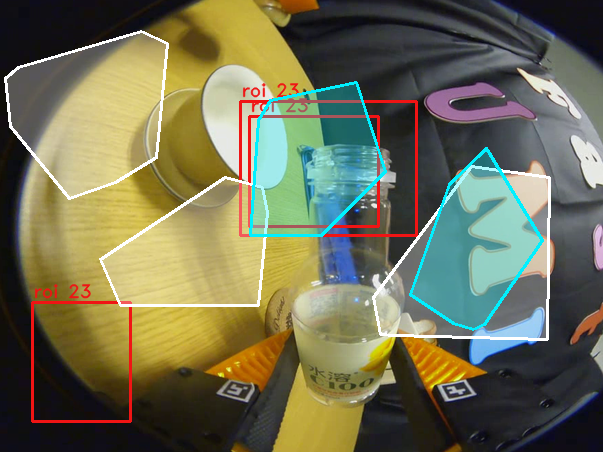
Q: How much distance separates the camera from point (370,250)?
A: 9.4 cm
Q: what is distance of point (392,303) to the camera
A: 9.1 cm
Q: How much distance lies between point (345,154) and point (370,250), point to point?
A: 4.9 cm
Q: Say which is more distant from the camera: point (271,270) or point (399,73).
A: Point (399,73)
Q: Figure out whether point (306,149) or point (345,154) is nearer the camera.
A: Point (345,154)
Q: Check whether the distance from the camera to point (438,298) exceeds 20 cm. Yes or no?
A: Yes
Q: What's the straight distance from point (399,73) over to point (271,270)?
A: 75.5 cm
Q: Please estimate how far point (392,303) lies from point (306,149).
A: 38.3 cm
